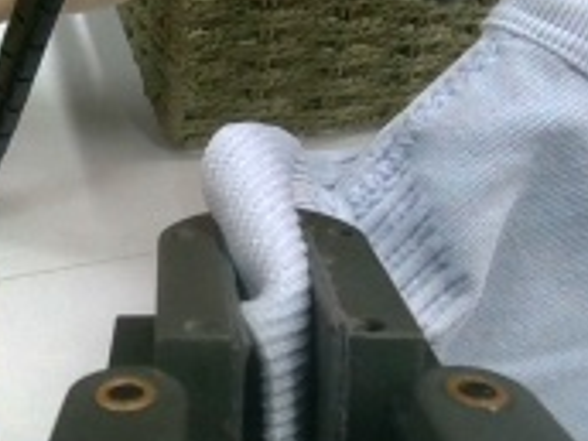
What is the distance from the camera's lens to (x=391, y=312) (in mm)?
81

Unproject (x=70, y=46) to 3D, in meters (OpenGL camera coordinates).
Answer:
(-0.103, 0.080, -0.331)

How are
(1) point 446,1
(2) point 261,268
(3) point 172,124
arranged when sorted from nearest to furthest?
(2) point 261,268, (1) point 446,1, (3) point 172,124

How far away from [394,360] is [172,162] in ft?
0.71

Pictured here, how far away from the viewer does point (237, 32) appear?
25.8 cm

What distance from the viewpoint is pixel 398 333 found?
3.04 inches

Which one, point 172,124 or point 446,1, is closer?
point 446,1

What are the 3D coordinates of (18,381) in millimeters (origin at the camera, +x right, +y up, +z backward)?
(-81, -47, -209)

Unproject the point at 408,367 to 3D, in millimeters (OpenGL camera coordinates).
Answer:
(11, -15, -77)

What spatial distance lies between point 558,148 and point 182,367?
10.2 centimetres

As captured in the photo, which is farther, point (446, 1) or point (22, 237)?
point (22, 237)

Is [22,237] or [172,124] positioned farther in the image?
[172,124]

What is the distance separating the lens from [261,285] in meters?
0.09

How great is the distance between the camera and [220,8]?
25.0cm

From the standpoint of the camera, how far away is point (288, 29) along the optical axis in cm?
26.5

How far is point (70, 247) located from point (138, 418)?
7.61 inches

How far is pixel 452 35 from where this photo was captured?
29.1 centimetres

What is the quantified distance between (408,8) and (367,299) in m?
0.21

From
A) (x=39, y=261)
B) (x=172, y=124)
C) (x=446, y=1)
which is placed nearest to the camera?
(x=446, y=1)

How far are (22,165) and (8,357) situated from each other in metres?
0.09

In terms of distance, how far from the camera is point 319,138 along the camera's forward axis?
0.30m

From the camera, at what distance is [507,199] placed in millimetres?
150
